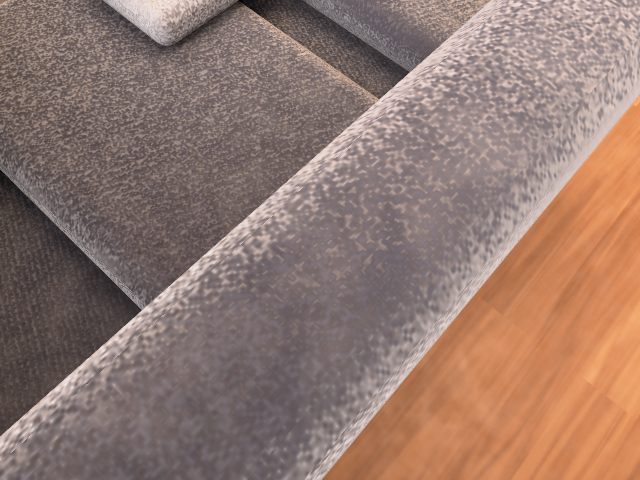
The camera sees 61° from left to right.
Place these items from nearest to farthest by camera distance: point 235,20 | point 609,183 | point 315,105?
point 315,105, point 235,20, point 609,183

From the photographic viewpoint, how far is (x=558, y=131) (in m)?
0.35

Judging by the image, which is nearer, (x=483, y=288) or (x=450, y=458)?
(x=450, y=458)

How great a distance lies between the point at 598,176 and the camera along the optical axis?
1.38m

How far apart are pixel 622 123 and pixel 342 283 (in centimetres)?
145.1

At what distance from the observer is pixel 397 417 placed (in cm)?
109.5

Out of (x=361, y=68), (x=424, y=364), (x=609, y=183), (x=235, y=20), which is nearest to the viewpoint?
(x=235, y=20)

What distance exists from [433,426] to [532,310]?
348mm

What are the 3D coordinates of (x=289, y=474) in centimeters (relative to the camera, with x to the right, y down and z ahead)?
(-1.5, 11.5, 26.7)

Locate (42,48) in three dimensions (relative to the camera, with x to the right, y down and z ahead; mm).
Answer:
(-386, -266, 757)

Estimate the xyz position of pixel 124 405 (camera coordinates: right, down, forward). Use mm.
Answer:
(-94, 79, 261)

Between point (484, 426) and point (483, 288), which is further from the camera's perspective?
point (483, 288)

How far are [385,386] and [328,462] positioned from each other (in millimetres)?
50

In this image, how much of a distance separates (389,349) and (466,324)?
945 mm

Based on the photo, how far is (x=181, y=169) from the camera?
2.219 feet

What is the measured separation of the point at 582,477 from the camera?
1.06m

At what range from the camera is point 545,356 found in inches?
45.78

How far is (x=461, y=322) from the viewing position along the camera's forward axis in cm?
119.0

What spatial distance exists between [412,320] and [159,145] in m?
0.49

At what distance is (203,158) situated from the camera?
68.5 cm

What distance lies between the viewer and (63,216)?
659 millimetres

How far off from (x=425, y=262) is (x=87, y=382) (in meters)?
0.19

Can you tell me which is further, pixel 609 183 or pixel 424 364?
pixel 609 183
